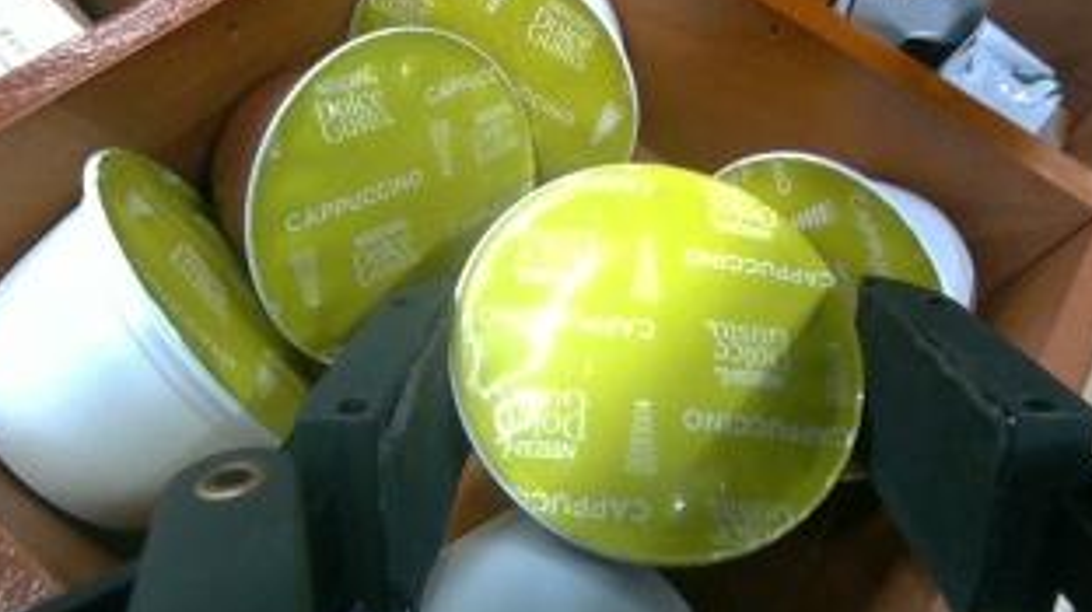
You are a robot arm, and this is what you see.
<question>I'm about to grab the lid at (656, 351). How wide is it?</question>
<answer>I'd estimate 4.7cm.</answer>
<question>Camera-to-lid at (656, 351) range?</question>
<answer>Roughly 8.4cm.</answer>
